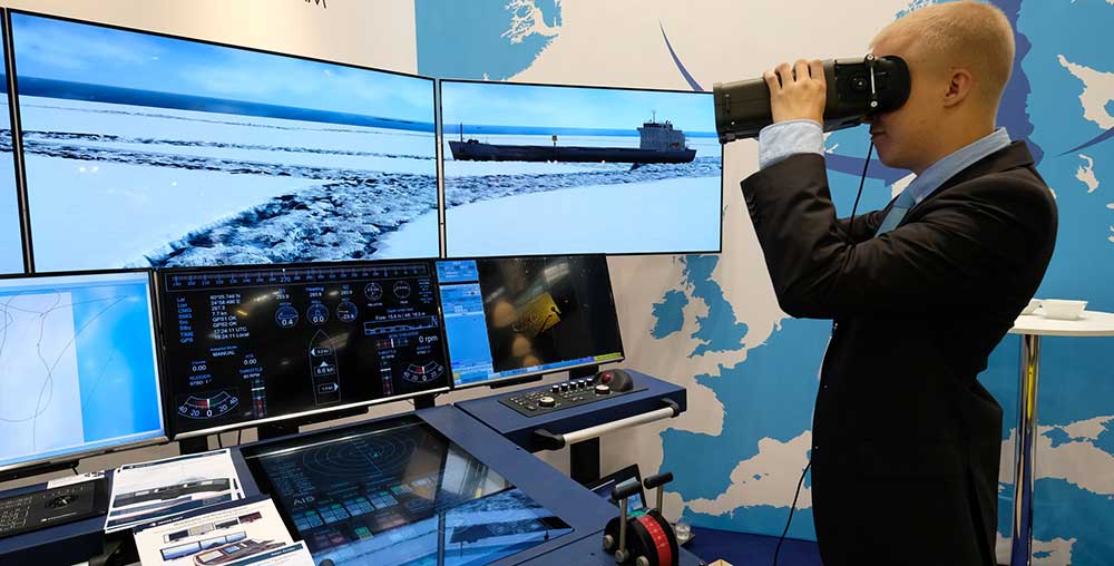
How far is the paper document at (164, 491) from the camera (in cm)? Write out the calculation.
Opposite edges: (105, 519), (241, 483)
Real size ≈ 27.0 cm
Size in the image = √((241 - 105)² + (519 - 483)²) = 141 px
Focal length ≈ 590 px
Depth = focal length · real size / size in the image = 590 · 27.0 / 141 = 113.0 cm
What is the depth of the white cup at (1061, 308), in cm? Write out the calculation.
Opposite edges: (1040, 308), (1084, 310)
Real size ≈ 13.8 cm
Size in the image = √((1084 - 1040)² + (310 - 308)²) = 44 px
Depth = focal length · real size / size in the image = 590 · 13.8 / 44 = 185.0 cm
